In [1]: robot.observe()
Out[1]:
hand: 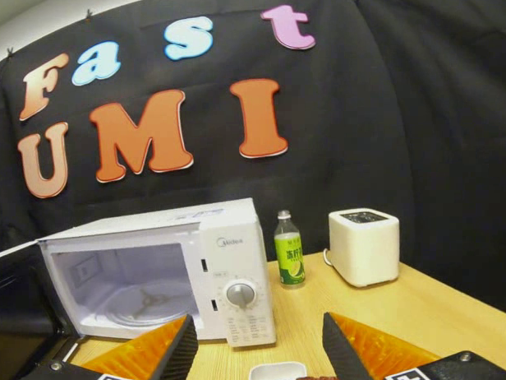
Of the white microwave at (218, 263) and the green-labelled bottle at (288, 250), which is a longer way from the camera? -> the green-labelled bottle
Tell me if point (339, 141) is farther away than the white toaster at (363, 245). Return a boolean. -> true
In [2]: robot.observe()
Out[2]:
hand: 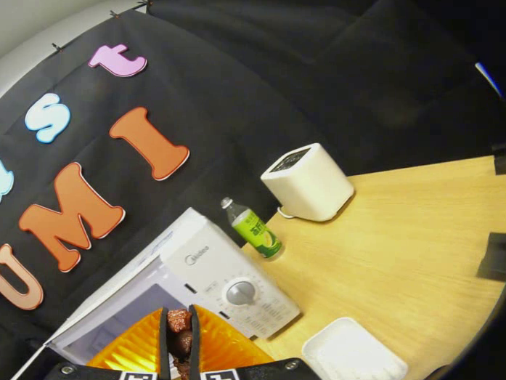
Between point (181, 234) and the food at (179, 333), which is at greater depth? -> point (181, 234)
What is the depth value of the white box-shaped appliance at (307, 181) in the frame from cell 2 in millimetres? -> 505 mm
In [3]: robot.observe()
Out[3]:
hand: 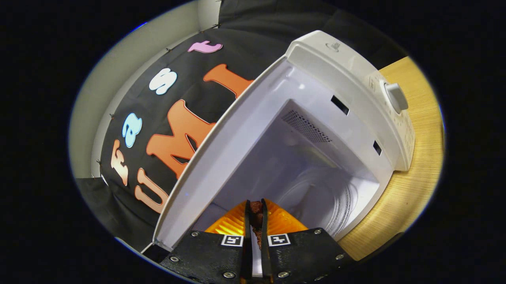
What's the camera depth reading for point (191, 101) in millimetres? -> 563 mm
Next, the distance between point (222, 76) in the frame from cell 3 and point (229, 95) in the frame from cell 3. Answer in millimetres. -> 154 mm
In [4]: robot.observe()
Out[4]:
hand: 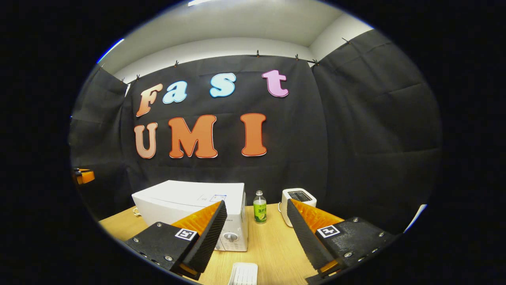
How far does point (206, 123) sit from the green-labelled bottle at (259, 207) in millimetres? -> 668 mm
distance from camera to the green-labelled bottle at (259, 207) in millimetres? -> 511 mm
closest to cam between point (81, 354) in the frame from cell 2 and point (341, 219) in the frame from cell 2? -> point (81, 354) in the frame from cell 2
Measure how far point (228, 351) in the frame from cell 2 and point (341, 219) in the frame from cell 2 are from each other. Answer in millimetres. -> 482 mm
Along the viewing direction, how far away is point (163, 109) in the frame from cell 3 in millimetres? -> 549 mm
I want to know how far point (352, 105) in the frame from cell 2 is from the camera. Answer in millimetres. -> 787 mm
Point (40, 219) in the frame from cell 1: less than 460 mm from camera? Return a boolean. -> false
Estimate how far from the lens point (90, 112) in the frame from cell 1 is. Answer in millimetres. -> 828 mm
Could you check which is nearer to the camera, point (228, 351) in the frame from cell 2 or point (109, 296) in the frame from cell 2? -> point (228, 351) in the frame from cell 2
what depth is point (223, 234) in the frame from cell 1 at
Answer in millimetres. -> 340 mm
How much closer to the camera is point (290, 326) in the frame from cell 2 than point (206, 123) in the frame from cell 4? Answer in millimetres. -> 480 mm
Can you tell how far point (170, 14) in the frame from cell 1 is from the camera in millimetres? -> 846 mm
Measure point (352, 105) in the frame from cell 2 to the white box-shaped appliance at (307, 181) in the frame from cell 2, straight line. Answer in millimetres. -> 526 mm
